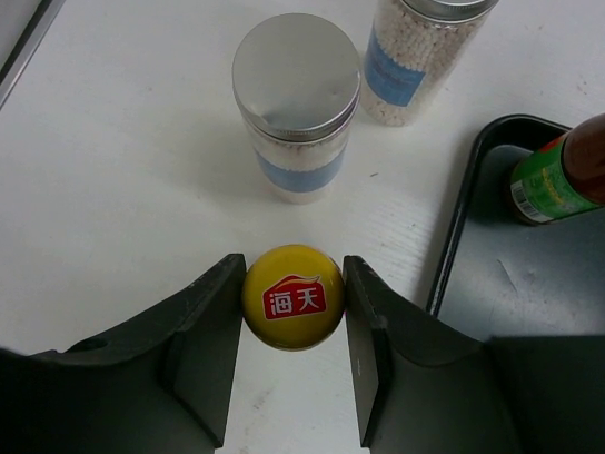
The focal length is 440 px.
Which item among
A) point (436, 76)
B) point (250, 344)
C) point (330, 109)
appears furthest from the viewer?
point (250, 344)

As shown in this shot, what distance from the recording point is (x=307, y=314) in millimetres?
128

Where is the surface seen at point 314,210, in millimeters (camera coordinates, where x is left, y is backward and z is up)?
(-9, -332, 12)

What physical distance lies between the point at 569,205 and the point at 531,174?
0.108 feet

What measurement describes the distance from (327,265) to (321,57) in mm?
103

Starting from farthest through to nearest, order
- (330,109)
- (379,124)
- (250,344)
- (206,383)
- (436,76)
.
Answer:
1. (379,124)
2. (250,344)
3. (436,76)
4. (330,109)
5. (206,383)

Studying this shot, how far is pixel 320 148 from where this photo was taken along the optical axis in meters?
0.21

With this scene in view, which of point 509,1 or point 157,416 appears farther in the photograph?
point 509,1

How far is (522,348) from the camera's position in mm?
33

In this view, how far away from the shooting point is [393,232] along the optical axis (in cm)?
32.9

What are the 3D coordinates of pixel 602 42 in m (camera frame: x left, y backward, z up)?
(-0.250, -0.351, 0.153)

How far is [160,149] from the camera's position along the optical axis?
34.0 cm

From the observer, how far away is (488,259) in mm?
325

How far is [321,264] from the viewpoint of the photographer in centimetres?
13.3

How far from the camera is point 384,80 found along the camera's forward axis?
27.8cm

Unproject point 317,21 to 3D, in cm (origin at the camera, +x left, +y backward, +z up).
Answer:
(-0.7, -19.2, 9.2)

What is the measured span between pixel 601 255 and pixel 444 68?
0.649ft

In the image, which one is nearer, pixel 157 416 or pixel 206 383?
pixel 157 416

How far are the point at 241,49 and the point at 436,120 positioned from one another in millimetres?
202

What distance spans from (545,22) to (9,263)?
47.0 centimetres

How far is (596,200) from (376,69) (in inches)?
6.02

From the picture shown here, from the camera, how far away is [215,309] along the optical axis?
103mm

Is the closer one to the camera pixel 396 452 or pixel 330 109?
pixel 396 452
